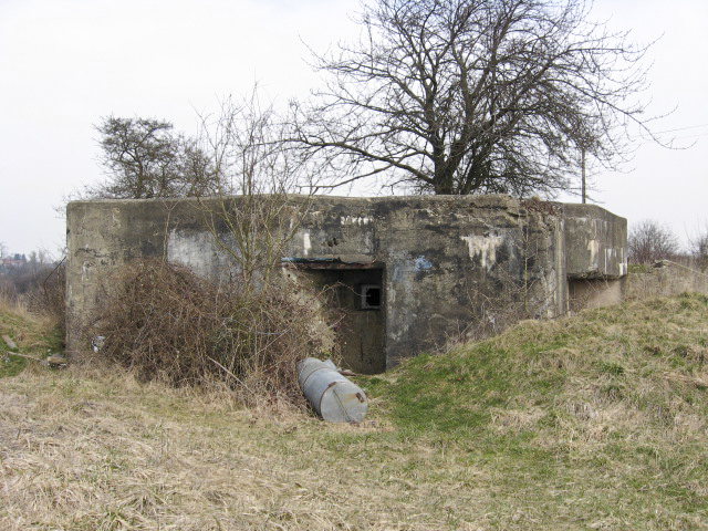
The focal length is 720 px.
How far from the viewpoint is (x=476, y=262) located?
9.59 meters

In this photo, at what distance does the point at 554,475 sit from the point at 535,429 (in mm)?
1012

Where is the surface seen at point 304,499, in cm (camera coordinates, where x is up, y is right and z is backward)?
(-137, -29, -420)

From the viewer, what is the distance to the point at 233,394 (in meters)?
7.39

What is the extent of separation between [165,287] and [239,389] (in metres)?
1.68

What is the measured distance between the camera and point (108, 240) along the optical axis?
1012cm

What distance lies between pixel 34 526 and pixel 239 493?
3.67 ft

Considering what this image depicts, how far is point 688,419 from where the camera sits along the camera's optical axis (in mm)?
5945

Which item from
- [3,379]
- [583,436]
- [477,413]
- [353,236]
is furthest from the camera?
[353,236]

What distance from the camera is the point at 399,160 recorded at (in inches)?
573

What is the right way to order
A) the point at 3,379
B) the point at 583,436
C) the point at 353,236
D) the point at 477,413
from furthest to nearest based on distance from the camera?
the point at 353,236 > the point at 3,379 > the point at 477,413 > the point at 583,436

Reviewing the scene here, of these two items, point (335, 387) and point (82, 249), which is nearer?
point (335, 387)

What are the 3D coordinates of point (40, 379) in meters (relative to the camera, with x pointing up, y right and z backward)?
(-1.27, -3.47, -7.93)

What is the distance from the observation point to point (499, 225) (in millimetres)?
9625

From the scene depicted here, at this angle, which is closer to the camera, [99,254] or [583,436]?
[583,436]

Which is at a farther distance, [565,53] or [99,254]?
[565,53]

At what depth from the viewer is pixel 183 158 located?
1861cm

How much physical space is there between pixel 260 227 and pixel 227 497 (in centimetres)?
554

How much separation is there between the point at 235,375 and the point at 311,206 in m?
2.91

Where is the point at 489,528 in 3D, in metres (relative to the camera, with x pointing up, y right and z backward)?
(-1.48, 0.76, -4.04)

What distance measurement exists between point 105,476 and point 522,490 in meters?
2.67

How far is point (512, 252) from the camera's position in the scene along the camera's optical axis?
9625 mm

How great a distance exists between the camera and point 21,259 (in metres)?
76.2
